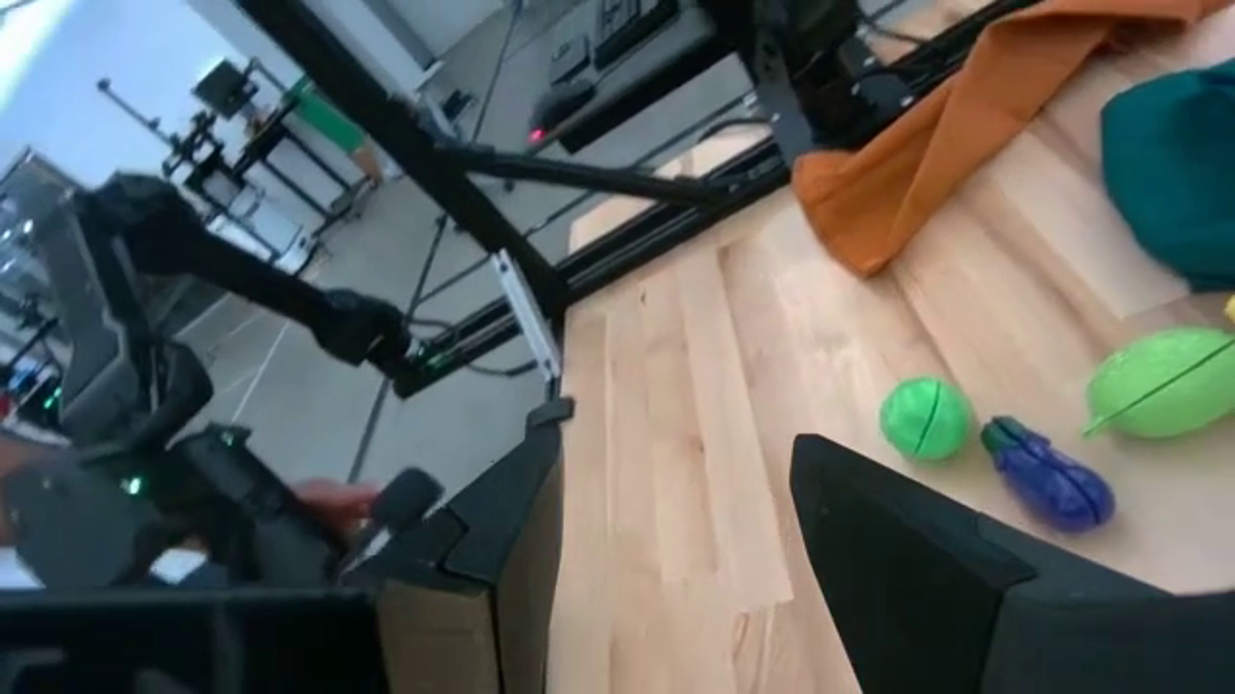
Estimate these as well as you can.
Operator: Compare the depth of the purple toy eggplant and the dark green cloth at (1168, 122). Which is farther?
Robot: The dark green cloth.
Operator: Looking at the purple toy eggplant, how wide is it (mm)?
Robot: 31 millimetres.
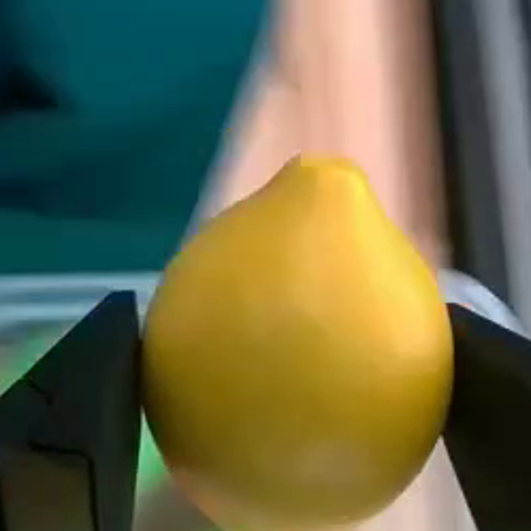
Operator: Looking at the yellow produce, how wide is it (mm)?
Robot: 44 millimetres.
